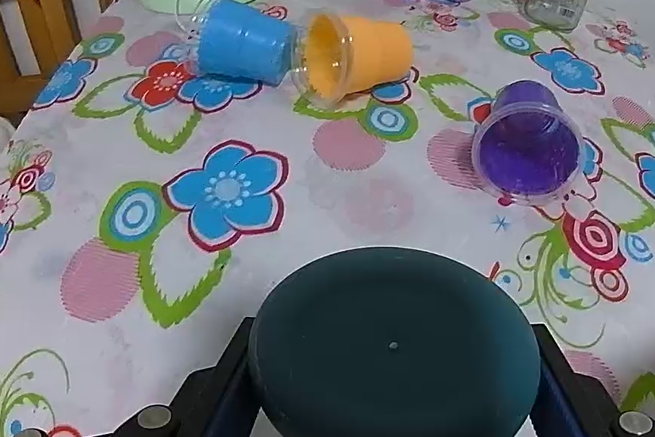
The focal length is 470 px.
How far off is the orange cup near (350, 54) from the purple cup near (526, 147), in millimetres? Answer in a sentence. I get 155 mm.
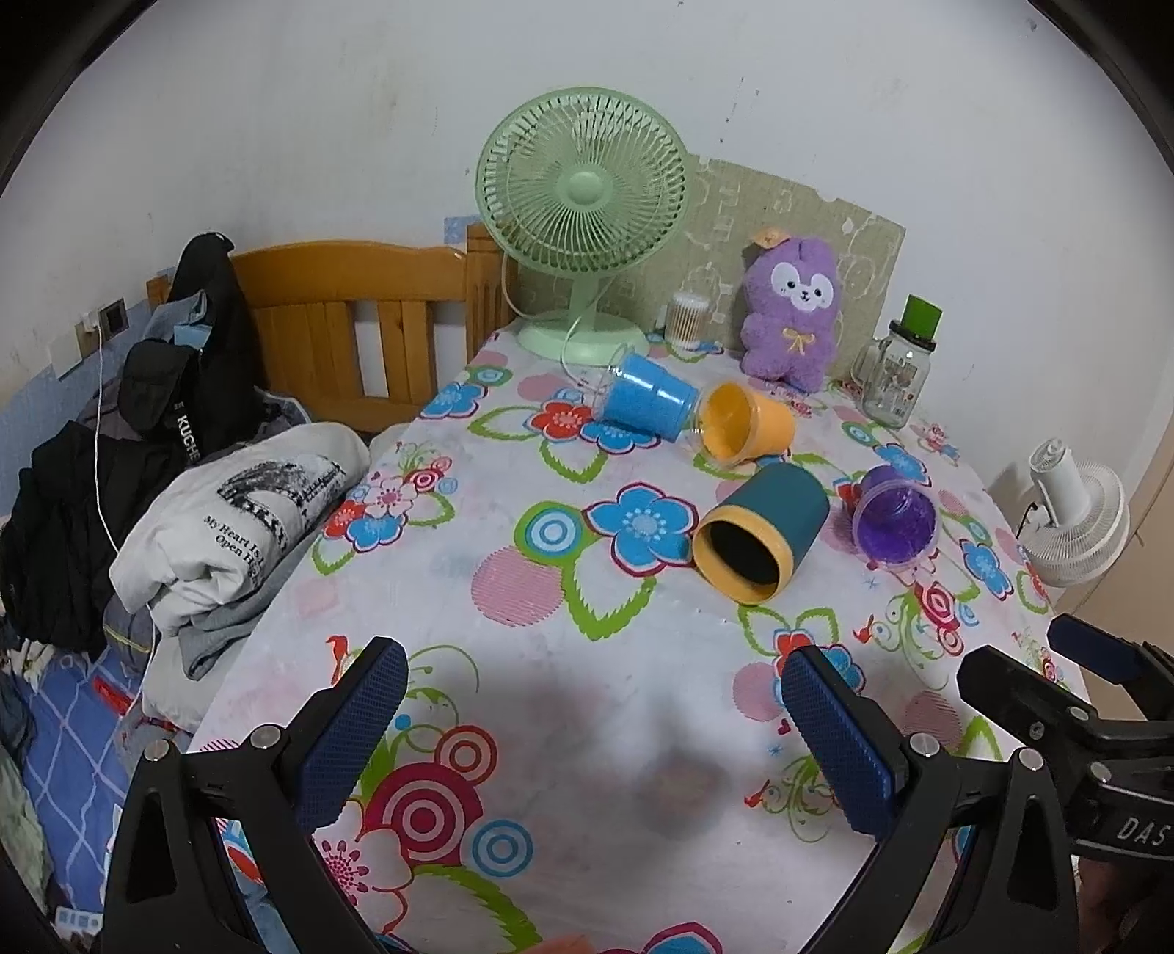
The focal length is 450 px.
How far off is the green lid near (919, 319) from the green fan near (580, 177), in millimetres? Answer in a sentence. I get 448 mm.
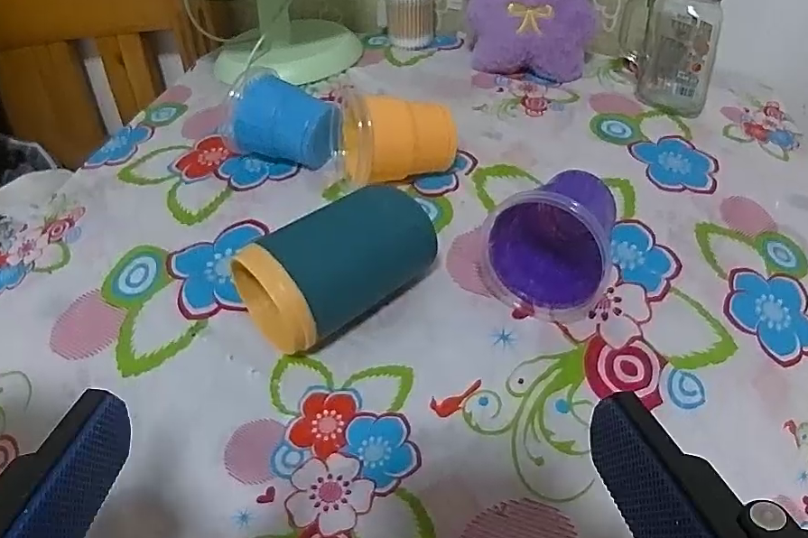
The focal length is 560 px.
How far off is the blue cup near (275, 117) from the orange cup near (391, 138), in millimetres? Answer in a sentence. I get 100 mm.
